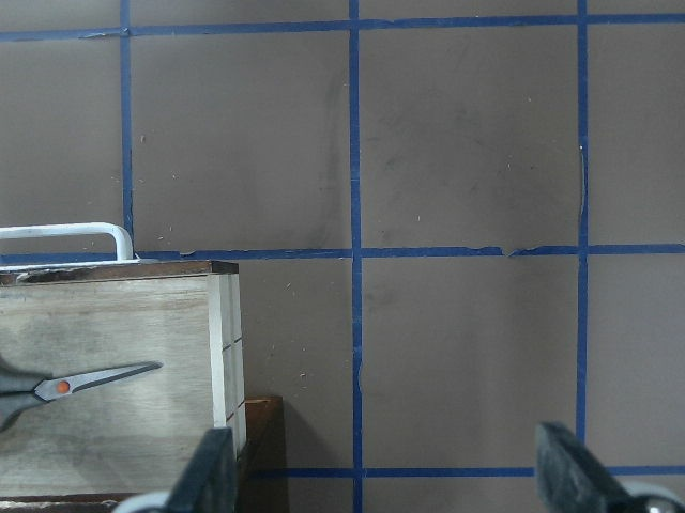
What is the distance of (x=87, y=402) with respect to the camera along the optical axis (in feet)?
1.355

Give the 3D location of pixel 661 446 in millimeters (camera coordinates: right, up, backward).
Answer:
(341, -202, -529)

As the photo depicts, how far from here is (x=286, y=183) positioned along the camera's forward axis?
52.6 cm

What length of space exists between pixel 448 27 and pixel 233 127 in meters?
0.247

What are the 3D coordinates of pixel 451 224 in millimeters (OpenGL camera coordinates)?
(113, 35, -524)

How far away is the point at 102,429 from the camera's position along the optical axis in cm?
41.2

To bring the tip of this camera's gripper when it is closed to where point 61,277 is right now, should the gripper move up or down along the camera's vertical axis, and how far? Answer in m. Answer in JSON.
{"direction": "up", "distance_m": 0.044}

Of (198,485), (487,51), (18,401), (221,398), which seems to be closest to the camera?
(198,485)

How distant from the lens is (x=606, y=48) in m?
0.511

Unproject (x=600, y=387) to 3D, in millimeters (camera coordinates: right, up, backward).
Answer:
(274, -138, -528)

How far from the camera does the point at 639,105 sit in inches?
20.21

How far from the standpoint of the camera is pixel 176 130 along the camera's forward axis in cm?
52.6

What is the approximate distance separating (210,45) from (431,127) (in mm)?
248

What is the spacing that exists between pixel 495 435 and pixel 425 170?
293 millimetres

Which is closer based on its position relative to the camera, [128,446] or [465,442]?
[128,446]

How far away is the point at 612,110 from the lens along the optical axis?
0.514 m

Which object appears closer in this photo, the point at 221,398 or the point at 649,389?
the point at 221,398

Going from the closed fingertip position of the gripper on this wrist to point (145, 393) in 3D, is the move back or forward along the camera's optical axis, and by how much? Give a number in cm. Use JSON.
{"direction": "forward", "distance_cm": 25.1}

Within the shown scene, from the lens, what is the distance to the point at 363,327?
0.531 metres

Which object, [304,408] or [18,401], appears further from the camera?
[304,408]

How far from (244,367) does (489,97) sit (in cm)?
38.5

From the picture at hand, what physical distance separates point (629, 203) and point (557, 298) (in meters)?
0.125

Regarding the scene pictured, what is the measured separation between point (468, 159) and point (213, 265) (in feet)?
0.981

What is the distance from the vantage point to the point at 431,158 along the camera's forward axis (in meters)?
0.521

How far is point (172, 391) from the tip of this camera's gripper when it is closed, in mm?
298

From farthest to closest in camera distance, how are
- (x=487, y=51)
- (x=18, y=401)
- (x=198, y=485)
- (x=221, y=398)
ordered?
1. (x=487, y=51)
2. (x=18, y=401)
3. (x=221, y=398)
4. (x=198, y=485)

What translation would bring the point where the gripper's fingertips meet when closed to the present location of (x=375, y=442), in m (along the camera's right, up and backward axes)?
(0.022, -0.142, -0.376)
